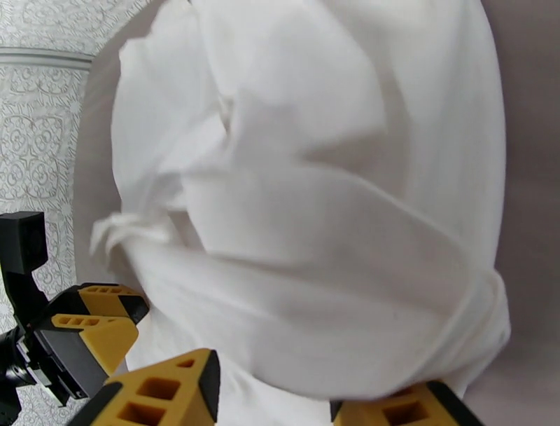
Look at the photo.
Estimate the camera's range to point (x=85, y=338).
Approximately 134 millimetres
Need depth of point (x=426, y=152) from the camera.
Approximately 94 millimetres
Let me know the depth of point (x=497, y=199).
Approximately 78 millimetres
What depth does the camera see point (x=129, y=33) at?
Approximately 287 millimetres
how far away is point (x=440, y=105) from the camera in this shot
Approximately 88 millimetres
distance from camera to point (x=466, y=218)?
Approximately 86 millimetres
